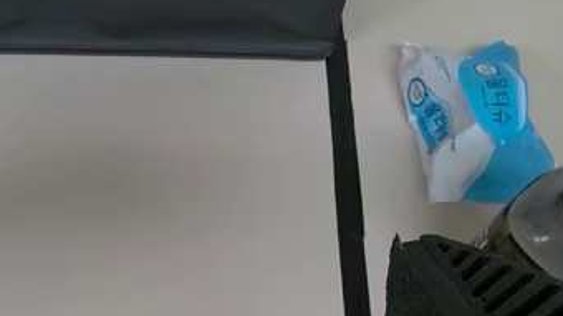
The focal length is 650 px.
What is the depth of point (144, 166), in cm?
49.6
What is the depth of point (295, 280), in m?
0.459
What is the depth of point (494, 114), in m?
0.441
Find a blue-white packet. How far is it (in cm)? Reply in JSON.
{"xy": [481, 144], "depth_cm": 44.0}
